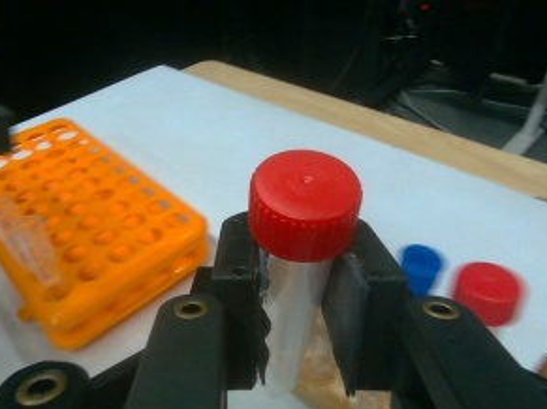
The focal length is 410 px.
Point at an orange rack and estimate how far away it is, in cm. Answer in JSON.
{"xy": [87, 246], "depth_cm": 27.6}
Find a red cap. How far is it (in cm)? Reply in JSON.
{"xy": [305, 199], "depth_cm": 7.4}
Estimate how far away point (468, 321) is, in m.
0.065
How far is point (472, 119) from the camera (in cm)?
171.1
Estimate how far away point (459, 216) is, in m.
0.348
